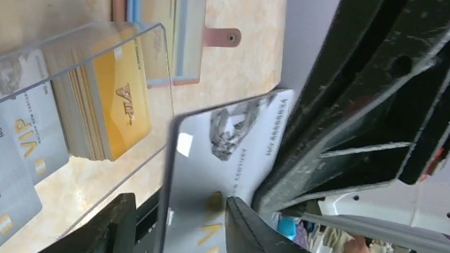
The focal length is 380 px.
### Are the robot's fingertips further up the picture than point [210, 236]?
Yes.

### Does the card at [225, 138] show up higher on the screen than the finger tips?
Yes.

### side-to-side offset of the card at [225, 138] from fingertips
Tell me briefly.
About 1.6 centimeters right, I think.

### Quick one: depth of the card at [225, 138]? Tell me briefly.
The card at [225, 138] sits about 12.9 centimeters away.

